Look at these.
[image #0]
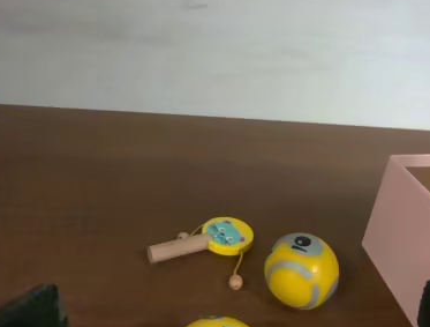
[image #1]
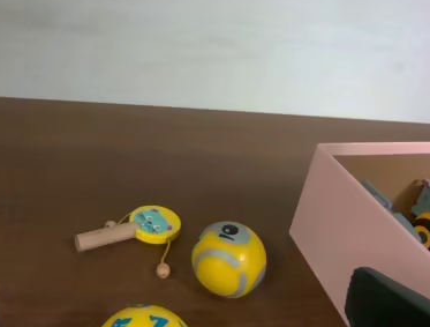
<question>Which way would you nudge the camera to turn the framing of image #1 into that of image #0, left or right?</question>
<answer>Left.</answer>
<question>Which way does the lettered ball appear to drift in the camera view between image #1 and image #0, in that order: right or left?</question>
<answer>Right.</answer>
